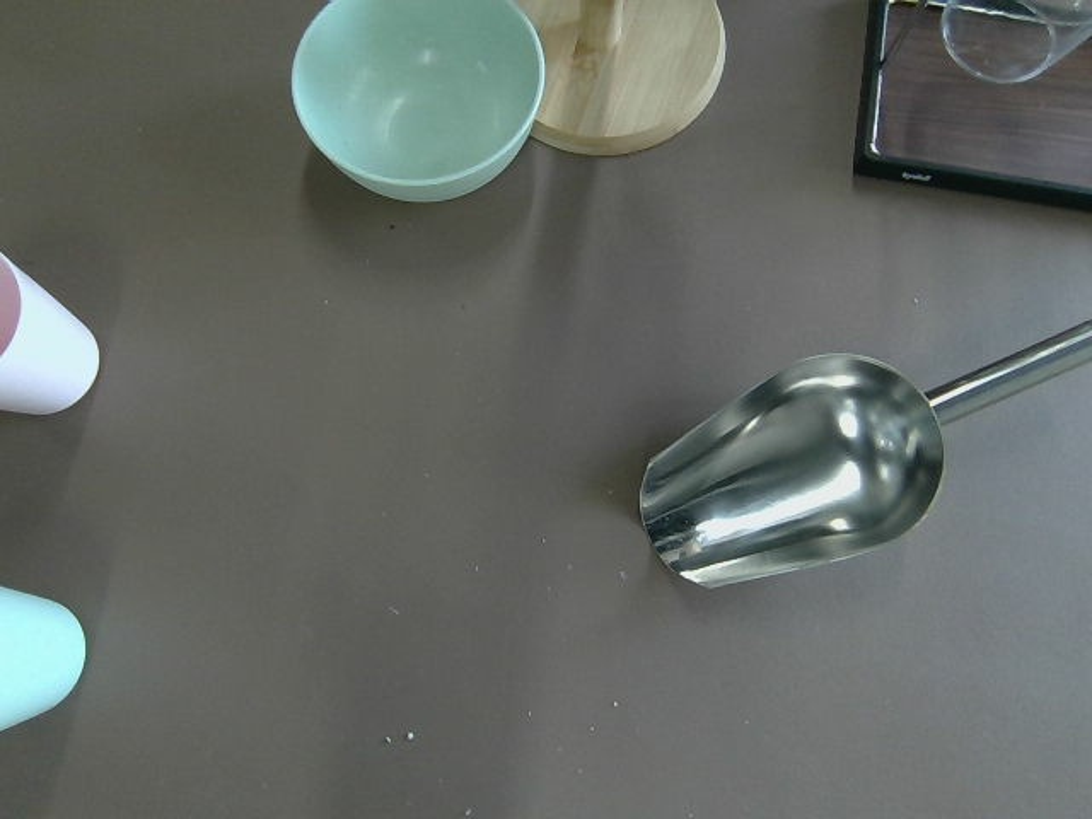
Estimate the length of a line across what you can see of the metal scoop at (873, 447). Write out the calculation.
Real size ≈ 9.0 cm
Edges: (850, 355), (895, 535)
Size in pixels = √((895 - 850)² + (535 - 355)²) = 186 px
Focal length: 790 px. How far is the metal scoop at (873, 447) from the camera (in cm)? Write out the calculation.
Distance = focal length × real size / size in pixels = 790 × 9.0 / 186 = 38.2 cm
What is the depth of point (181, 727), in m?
0.393
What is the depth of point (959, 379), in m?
0.388
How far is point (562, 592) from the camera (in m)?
0.408
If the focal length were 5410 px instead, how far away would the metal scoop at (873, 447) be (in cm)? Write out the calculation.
Distance = focal length × real size / size in pixels = 5410 × 9.0 / 186 = 261.8 cm
